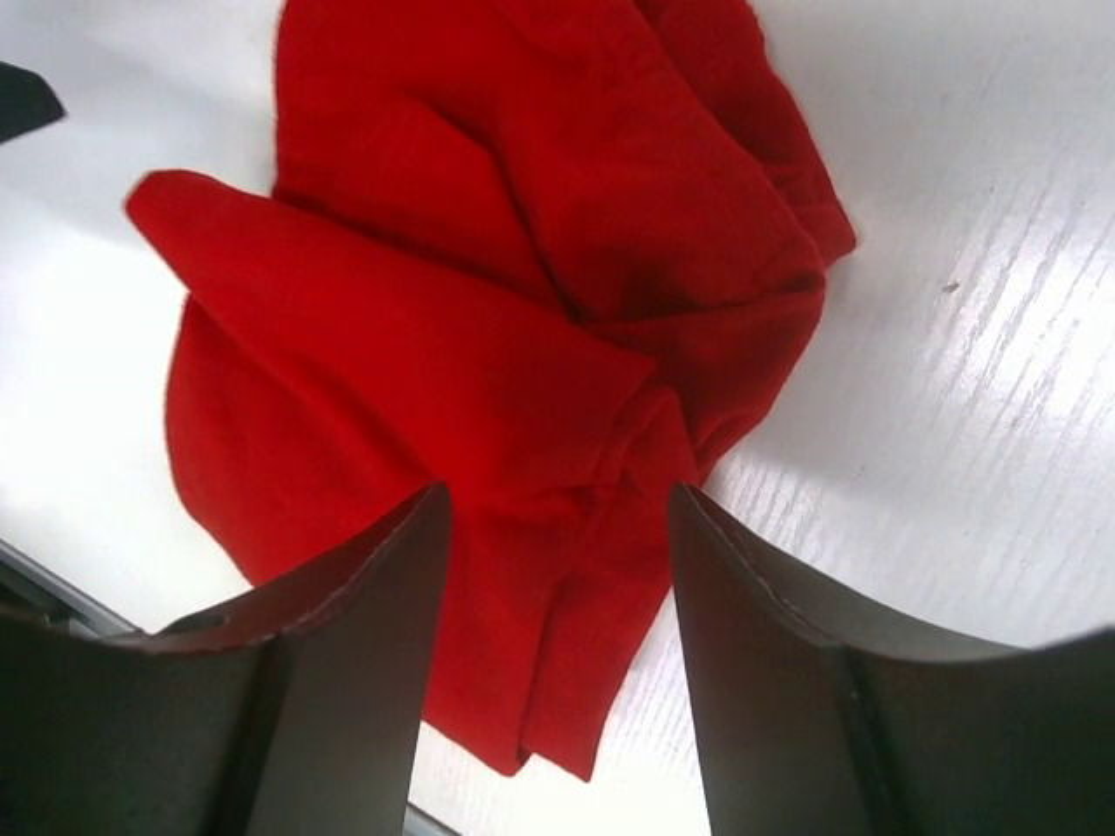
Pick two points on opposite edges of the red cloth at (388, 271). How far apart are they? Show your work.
Actual size ≈ 17.1 cm
Edges: (194, 174), (732, 443)
Apparent size = √((732 − 194)² + (443 − 174)²) = 602 px
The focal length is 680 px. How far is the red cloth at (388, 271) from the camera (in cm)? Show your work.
Distance = focal length × actual size ÷ apparent size = 680 × 17.1 ÷ 602 = 19.3 cm
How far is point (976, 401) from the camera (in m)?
0.173
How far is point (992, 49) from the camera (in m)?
0.154
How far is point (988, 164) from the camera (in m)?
0.160
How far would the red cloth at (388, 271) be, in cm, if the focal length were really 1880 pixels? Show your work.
Distance = focal length × actual size ÷ apparent size = 1880 × 17.1 ÷ 602 = 53.4 cm
